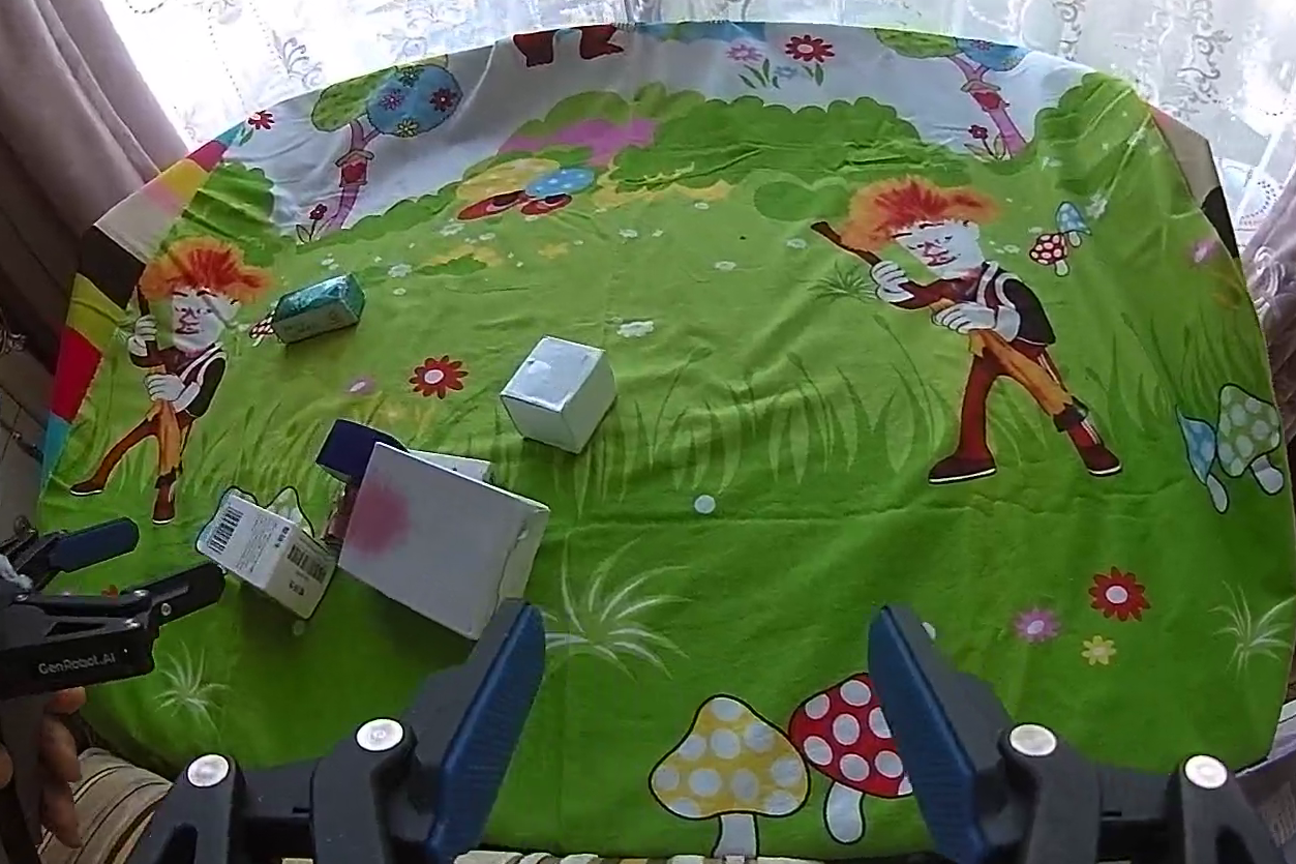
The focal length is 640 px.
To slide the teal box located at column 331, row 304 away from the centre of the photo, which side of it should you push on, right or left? Right
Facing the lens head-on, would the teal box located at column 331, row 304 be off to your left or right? Right
